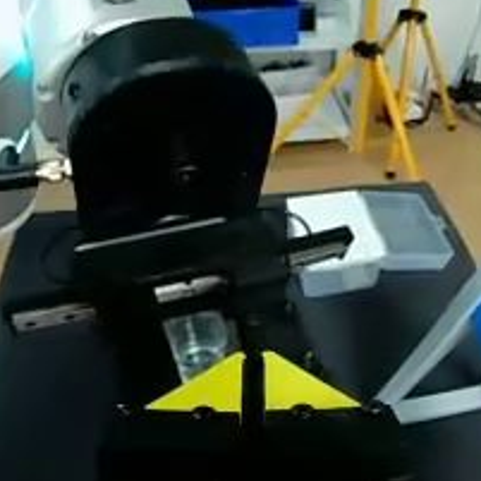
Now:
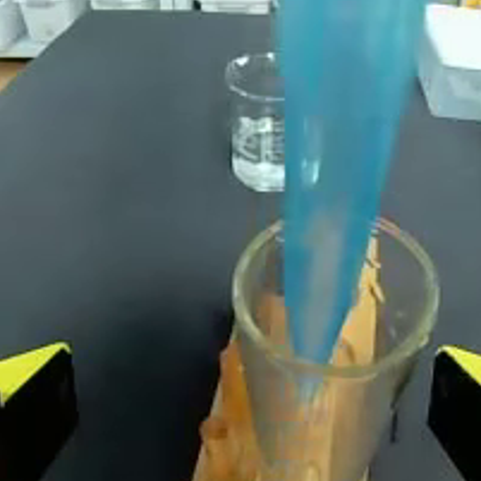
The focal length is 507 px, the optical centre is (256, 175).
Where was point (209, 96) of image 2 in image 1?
hidden
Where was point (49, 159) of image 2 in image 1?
[54, 388]
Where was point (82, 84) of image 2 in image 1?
hidden
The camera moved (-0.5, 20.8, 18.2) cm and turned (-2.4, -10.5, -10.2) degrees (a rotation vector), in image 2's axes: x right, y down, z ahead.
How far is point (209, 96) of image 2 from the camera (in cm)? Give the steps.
Same point in image 1: hidden, so can't triangulate
Depth by eye ~ 47.2 cm
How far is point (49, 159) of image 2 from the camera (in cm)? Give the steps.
Same point in image 1: (54, 388)
Lens distortion: too large to triangulate
Depth by eye ~ 40.0 cm
